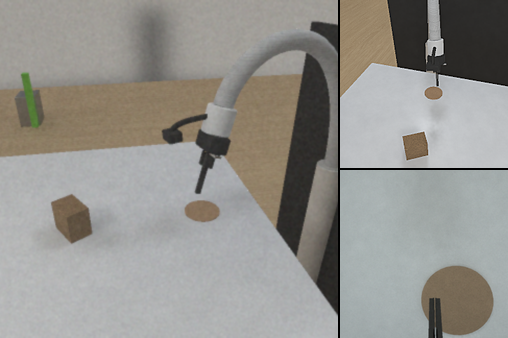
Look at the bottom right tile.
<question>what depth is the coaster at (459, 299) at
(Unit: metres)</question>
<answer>0.222</answer>
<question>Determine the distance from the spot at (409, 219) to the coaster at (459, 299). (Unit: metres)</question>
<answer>0.127</answer>
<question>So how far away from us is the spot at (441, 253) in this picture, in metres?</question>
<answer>0.224</answer>
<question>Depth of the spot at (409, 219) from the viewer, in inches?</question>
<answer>8.9</answer>
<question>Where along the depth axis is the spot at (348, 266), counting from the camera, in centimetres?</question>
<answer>24.6</answer>
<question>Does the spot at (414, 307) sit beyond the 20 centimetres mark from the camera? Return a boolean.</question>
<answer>True</answer>
